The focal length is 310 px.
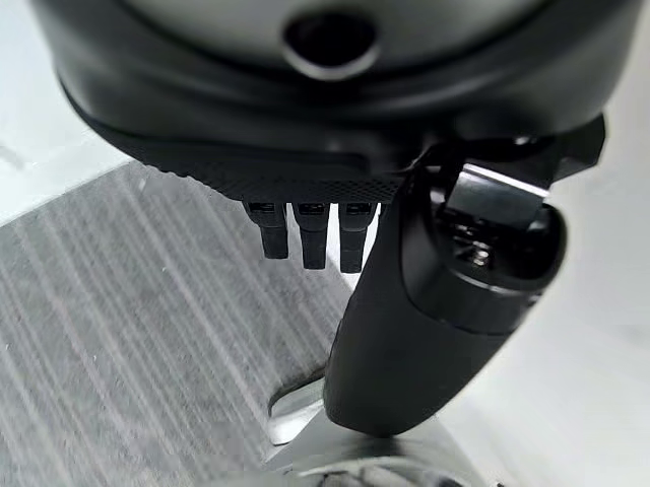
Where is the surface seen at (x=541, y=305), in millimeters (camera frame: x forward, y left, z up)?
(181, -119, -29)

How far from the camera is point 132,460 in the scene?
19.86 inches

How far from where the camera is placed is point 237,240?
1.904 ft

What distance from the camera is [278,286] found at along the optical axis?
0.57 metres

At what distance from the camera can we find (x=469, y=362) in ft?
0.20

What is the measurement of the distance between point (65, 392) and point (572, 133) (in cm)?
72.6

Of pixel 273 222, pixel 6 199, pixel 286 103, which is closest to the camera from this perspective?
pixel 286 103

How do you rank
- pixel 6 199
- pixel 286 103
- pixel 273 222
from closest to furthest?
pixel 286 103 < pixel 273 222 < pixel 6 199

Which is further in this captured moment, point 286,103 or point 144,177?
point 144,177

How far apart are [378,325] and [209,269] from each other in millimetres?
560

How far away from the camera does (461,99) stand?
0.05 meters

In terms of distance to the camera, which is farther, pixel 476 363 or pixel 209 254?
pixel 209 254

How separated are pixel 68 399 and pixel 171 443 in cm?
18.9

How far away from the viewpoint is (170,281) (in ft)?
1.82

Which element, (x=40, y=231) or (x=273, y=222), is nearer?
(x=273, y=222)

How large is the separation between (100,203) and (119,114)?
0.66 m

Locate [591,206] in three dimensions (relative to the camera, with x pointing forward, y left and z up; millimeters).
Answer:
(125, -103, 21)

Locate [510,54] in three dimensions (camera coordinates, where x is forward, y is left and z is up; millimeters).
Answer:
(41, -23, 27)

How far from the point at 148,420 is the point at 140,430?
19 millimetres

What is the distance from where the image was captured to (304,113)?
0.155 ft

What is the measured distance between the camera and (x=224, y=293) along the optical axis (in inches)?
22.05

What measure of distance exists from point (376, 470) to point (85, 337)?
0.64m

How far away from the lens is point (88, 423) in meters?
0.51
